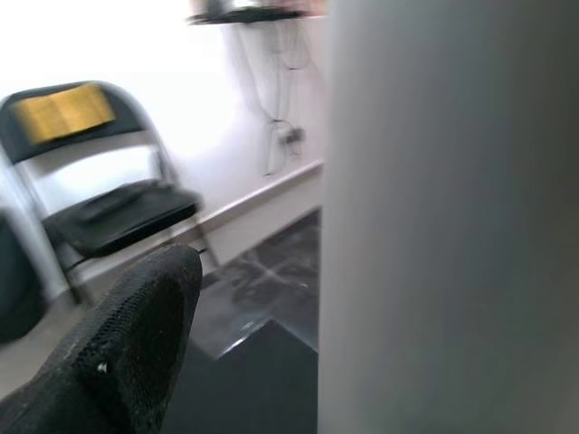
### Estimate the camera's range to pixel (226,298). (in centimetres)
26.3 centimeters

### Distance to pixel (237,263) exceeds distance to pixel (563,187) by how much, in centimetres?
26.8 centimeters

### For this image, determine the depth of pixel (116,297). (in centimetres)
7.1 centimeters

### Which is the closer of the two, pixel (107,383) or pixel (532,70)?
pixel (532,70)

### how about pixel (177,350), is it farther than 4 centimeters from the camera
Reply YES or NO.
YES

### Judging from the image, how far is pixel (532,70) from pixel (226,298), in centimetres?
25.2 centimeters

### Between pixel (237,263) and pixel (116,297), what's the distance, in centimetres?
23.1 centimeters

